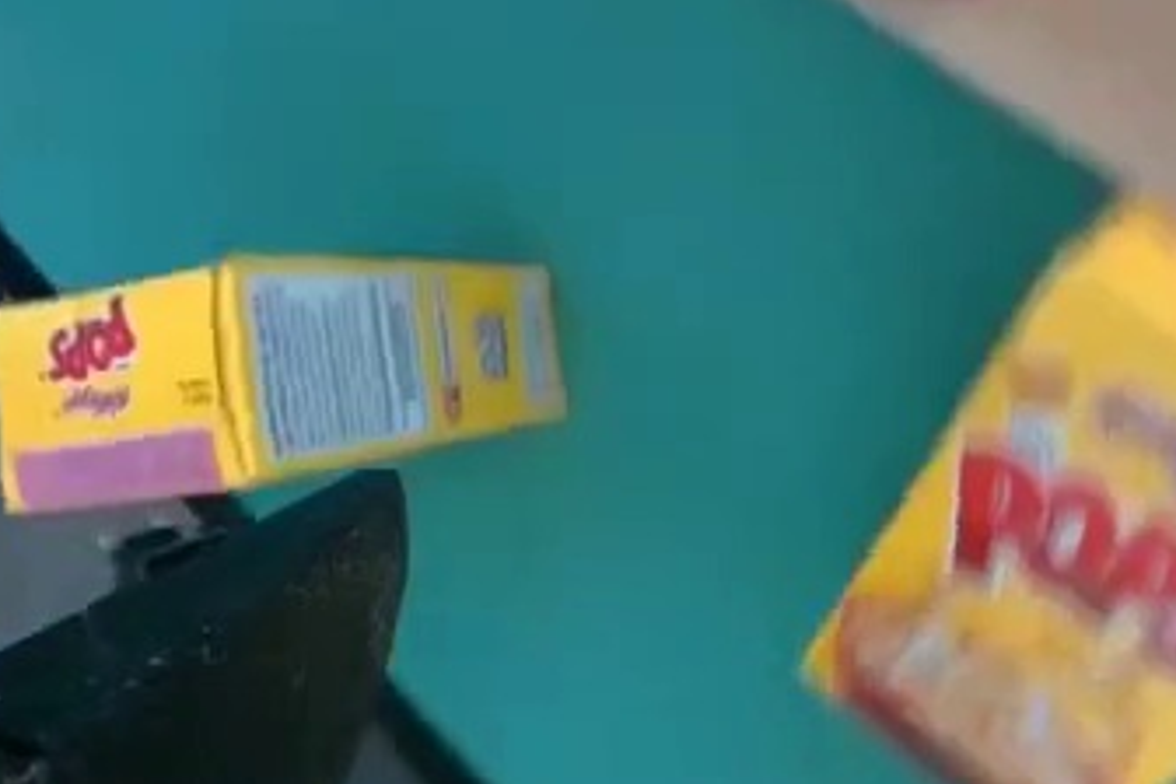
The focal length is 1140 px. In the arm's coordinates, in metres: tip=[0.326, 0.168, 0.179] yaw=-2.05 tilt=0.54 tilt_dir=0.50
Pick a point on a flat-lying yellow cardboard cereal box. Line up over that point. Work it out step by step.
Flat-lying yellow cardboard cereal box: pixel (1132, 554)
Where the gripper would land: (1060, 414)
Gap right in the picture ≈ 0.012 m
Gap up in the picture ≈ -0.024 m
Picture right, in the arm's axes = (cos(yaw), sin(yaw)) = (cos(-2.05), sin(-2.05)) = (-0.461, -0.887)
Picture up, in the arm's axes = (-sin(yaw), cos(yaw)) = (0.887, -0.461)
Move = gap right × picture right + gap up × picture up = 0.012 × (-0.461, -0.887) + (-0.024) × (0.887, -0.461) = (-0.027, 0.000) m
New position = tip + move = (0.326, 0.168) + (-0.027, 0.000) = (0.299, 0.168) m
Length of the move = √((-0.027)² + 0.000²) = 0.027 m
Lined up before the move (within 0.02 m)? 0.027 ≥ 0.02, so no
